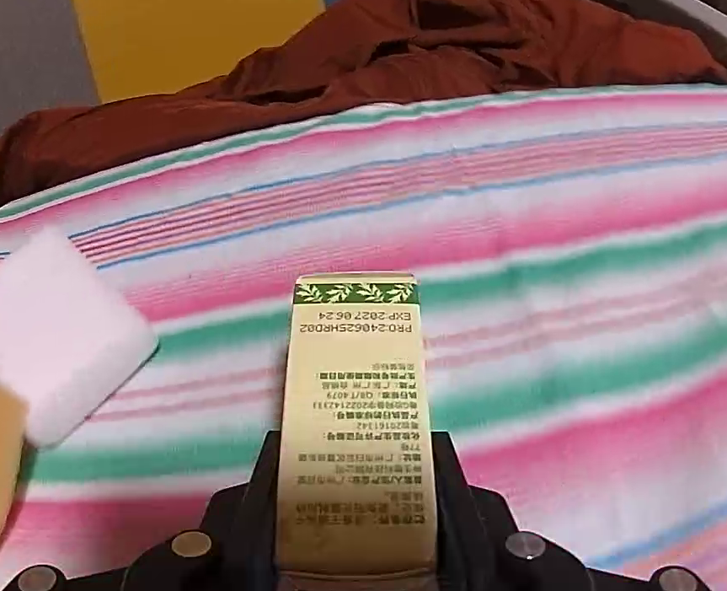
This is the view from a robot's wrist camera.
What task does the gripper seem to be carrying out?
Picking up or holding a small box
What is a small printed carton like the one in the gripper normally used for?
Packaging a product
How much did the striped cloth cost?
The photo can't tell us what the striped cloth cost.
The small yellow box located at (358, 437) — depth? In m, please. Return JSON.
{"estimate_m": 0.100}
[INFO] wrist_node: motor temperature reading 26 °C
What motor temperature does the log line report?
The log line reports a motor temperature of 26 °C.
